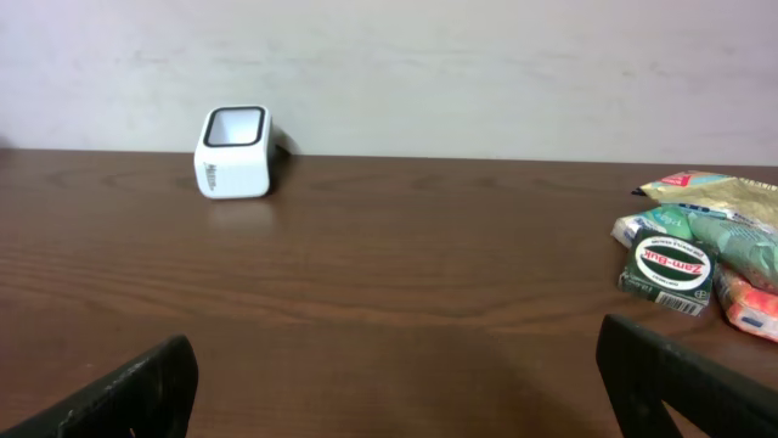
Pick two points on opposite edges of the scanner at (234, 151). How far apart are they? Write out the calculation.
True size ≈ 11.8 cm
Edge pixels: (234, 107), (234, 197)
Size in the image = 197 − 107 = 90 px
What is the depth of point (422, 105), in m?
0.56
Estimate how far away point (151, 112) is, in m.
0.59
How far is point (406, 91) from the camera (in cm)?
54.9
